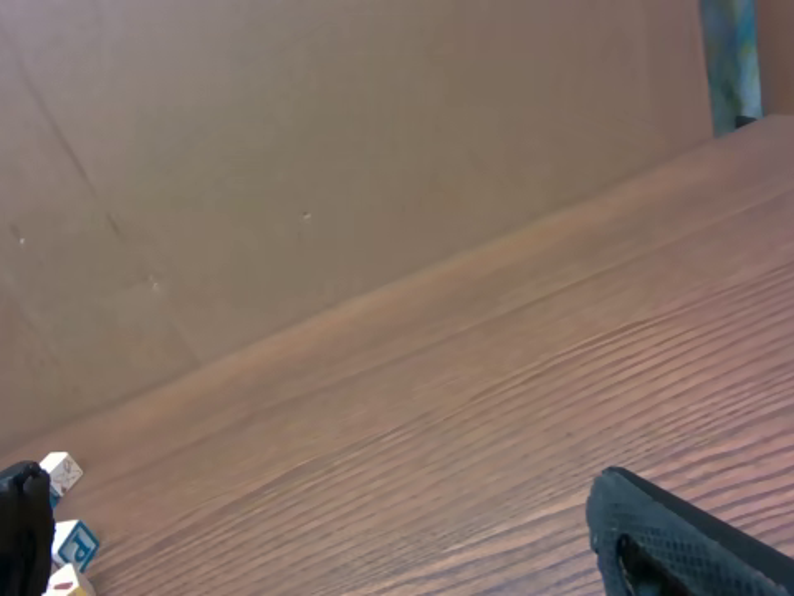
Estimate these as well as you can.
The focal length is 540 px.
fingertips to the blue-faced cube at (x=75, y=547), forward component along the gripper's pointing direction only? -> 21.5cm.
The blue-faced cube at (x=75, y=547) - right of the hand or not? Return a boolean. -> False
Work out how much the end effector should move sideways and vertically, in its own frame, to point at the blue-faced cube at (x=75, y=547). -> Left: 19.7cm, down: 27.0cm.
